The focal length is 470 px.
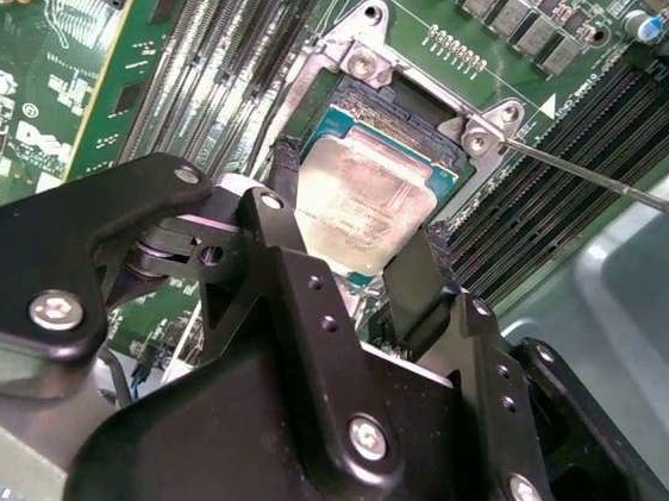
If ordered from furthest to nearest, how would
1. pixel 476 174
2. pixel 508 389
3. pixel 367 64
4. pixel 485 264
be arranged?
pixel 485 264
pixel 476 174
pixel 367 64
pixel 508 389

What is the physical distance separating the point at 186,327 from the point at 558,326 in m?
0.158

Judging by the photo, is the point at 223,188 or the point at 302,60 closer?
the point at 223,188

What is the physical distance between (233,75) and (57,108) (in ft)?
0.211

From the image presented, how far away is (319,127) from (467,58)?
0.053 meters

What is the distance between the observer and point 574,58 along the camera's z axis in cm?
14.7

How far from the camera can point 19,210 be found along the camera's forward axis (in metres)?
0.070

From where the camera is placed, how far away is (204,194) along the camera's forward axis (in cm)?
10.4

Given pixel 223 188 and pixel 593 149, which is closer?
pixel 223 188

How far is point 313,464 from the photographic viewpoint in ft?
0.198

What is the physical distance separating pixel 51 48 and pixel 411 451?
157 mm

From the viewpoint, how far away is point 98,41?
0.144 meters

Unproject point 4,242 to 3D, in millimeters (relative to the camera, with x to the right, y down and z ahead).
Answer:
(-47, -1, 64)

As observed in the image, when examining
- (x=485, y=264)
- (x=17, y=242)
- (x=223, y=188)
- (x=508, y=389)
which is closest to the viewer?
(x=17, y=242)

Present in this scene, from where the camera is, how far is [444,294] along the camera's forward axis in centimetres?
12.8

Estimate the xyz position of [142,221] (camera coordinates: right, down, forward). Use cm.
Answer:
(-3.6, -0.5, 8.7)

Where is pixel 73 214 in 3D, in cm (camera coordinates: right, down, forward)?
(-4.3, -0.6, 7.6)

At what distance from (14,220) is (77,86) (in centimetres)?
10.5

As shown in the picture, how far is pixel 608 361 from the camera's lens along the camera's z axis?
161 mm

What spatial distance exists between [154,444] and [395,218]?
4.21 inches

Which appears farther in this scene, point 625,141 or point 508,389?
point 625,141

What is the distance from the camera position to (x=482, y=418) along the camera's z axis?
0.262ft

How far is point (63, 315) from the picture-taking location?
6.0cm
